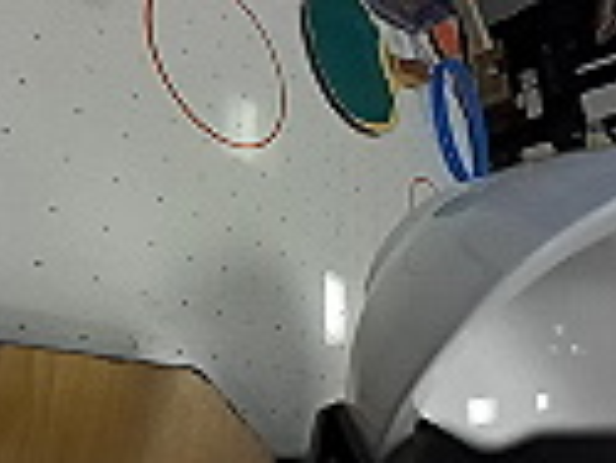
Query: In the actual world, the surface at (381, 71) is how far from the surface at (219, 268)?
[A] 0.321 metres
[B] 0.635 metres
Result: [A] 0.321 metres
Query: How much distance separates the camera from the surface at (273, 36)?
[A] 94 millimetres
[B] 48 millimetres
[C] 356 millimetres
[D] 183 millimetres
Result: [C] 356 millimetres
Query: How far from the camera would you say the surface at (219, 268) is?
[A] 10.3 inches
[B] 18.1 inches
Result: [A] 10.3 inches
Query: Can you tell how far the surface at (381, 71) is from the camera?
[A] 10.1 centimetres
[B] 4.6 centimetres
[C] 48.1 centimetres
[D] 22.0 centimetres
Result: [C] 48.1 centimetres
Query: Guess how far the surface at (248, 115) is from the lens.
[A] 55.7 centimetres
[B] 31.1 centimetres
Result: [B] 31.1 centimetres
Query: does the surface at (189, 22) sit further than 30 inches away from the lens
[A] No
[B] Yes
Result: [A] No
